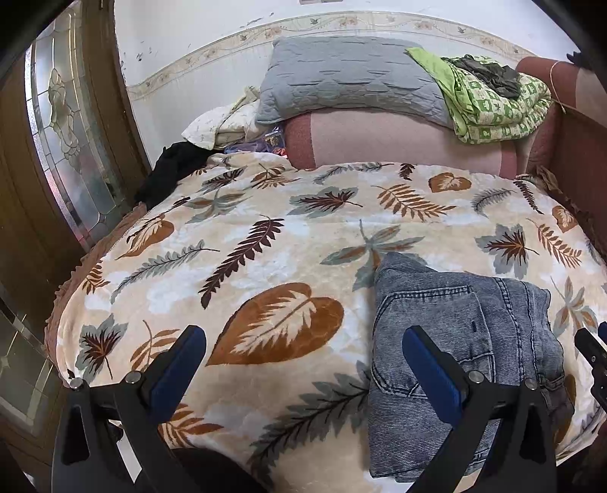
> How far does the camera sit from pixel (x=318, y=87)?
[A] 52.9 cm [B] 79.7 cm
[A] 52.9 cm
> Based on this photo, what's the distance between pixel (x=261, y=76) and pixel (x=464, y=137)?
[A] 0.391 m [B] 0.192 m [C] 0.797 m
[C] 0.797 m
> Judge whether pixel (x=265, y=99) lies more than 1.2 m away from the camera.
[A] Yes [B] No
[B] No
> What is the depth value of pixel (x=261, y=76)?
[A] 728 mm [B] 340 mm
[A] 728 mm
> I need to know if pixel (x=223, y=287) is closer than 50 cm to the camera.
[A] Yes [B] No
[A] Yes
